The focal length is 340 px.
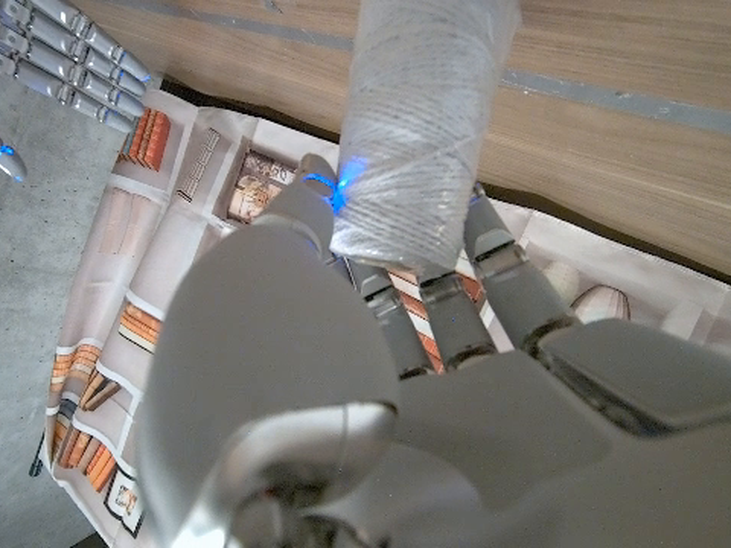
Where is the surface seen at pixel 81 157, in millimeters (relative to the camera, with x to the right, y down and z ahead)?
(-667, -252, 729)

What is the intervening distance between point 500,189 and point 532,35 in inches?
10.11

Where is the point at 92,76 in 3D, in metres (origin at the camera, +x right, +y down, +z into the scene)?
(-0.258, -0.171, 0.297)

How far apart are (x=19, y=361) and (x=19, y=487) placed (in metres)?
0.429

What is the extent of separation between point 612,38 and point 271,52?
12.67 inches

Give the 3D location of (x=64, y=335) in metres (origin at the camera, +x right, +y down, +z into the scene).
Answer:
(-0.660, 0.124, 0.660)

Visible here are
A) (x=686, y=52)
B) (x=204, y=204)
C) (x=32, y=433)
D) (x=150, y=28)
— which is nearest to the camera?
(x=686, y=52)

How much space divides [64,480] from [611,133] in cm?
108.3

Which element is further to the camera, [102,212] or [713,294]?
[102,212]

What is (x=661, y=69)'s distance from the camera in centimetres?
20.4

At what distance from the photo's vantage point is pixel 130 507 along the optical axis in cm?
60.7

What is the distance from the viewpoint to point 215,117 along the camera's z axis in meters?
0.637

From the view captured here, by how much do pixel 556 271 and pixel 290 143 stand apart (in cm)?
42.5

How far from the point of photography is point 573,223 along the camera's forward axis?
44.2cm

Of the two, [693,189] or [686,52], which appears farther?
[693,189]

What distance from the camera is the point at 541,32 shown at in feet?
0.697

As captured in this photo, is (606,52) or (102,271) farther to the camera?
(102,271)

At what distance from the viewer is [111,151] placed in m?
0.782

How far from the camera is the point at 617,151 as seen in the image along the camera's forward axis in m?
0.288

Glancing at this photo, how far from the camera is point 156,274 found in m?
0.624

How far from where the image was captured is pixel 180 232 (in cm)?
61.4

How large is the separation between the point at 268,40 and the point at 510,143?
26.6 cm

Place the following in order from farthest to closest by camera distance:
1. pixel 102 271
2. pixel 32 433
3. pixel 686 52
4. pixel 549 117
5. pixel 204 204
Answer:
pixel 32 433 → pixel 102 271 → pixel 204 204 → pixel 549 117 → pixel 686 52
